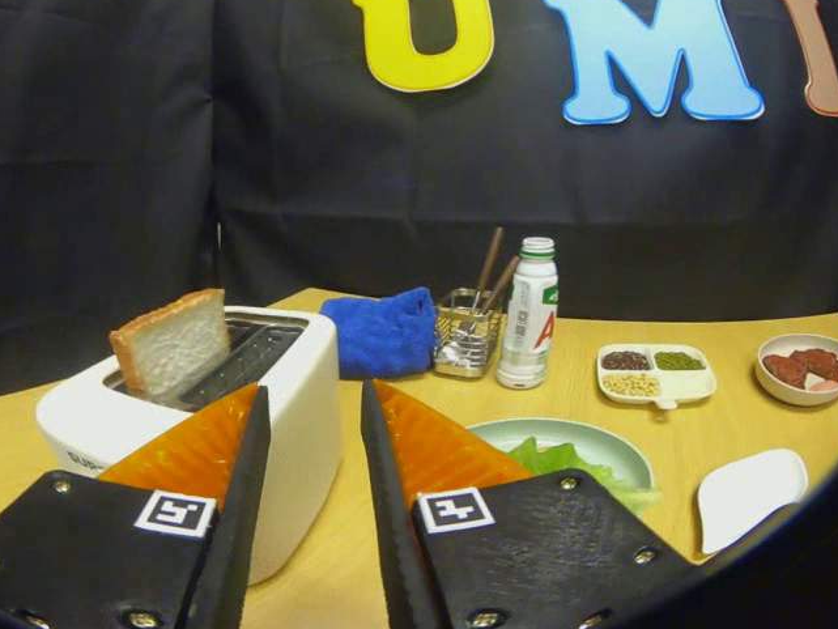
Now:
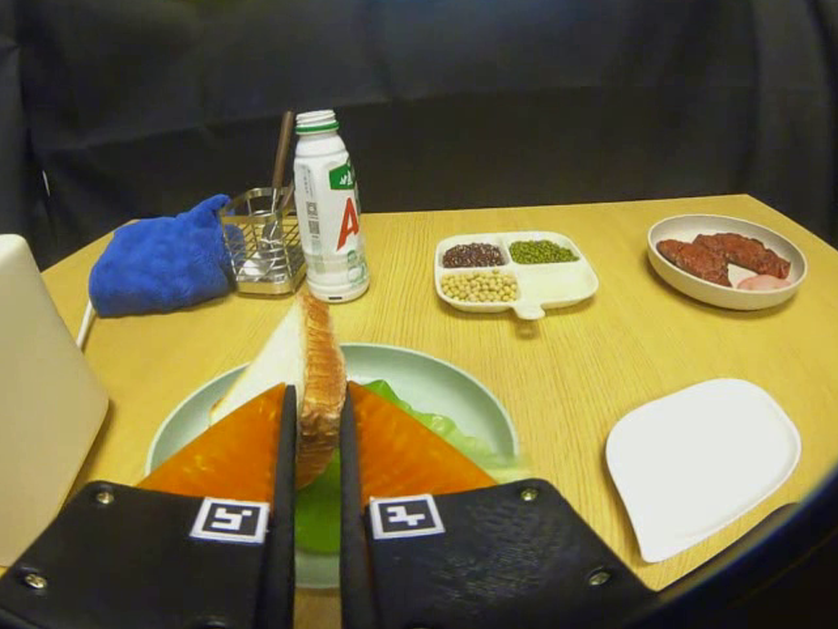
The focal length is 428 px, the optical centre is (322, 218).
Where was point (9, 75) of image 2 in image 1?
[206, 129]
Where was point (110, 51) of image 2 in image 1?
[319, 130]
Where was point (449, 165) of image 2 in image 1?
[613, 280]
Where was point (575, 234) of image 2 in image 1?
[705, 348]
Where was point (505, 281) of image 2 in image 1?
[650, 382]
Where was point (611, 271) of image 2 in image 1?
[726, 377]
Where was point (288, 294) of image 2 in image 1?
[477, 378]
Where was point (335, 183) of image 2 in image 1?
[546, 299]
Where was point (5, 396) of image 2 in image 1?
[314, 446]
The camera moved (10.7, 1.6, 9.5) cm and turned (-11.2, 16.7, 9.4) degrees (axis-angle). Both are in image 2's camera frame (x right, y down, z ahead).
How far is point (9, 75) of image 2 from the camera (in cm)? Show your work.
Match in image 1: (206, 129)
Lens distortion: too large to triangulate
Depth: about 76.5 cm
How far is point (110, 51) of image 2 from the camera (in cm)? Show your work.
Match in image 1: (319, 130)
Lens distortion: too large to triangulate
Depth: about 69.6 cm
